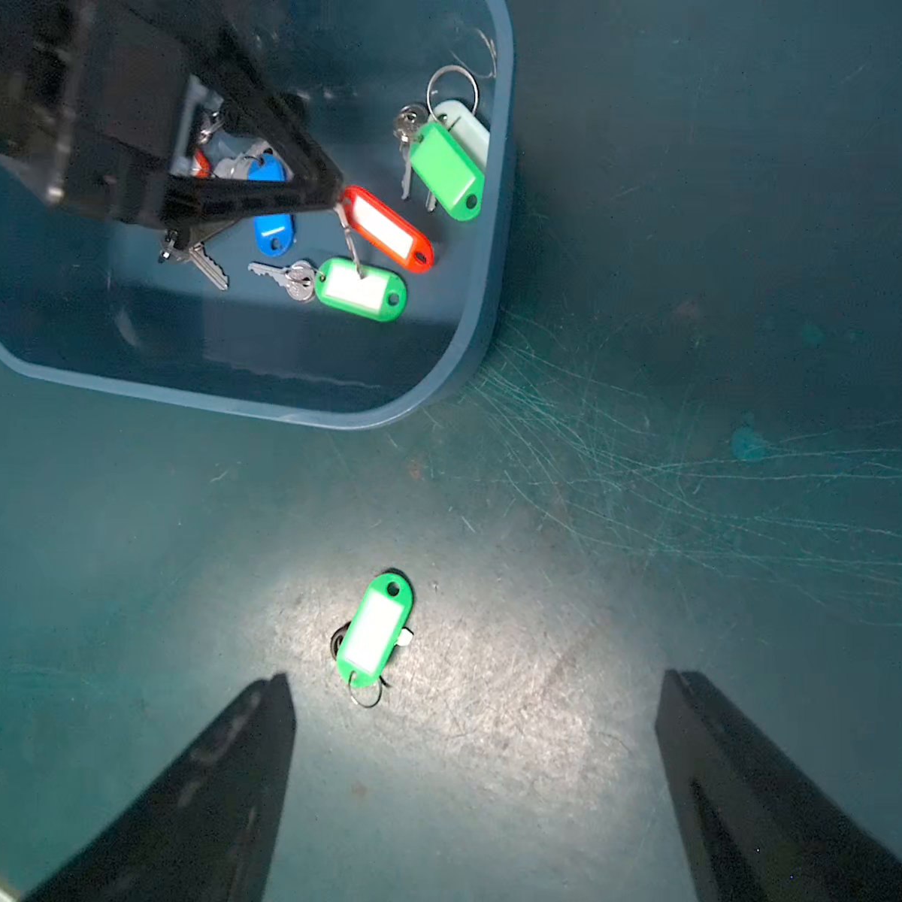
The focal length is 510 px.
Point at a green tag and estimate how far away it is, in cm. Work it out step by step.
Location: (387, 603)
Opposite edges: (347, 686), (402, 578)
Span in the image = sqrt((402 - 347)^2 + (686 - 578)^2) = 121 px
Actual span: about 5.6 cm
Depth = focal length * actual span / span in the image = 510 * 5.6 / 121 = 23.6 cm
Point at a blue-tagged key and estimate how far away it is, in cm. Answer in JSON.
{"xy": [277, 242], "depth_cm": 26.3}
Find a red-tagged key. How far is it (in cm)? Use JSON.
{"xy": [377, 220], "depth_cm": 23.1}
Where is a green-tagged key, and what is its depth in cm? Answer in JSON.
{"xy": [367, 295], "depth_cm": 24.3}
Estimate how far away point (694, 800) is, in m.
0.090
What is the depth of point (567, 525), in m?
0.220
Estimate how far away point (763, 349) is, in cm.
20.2
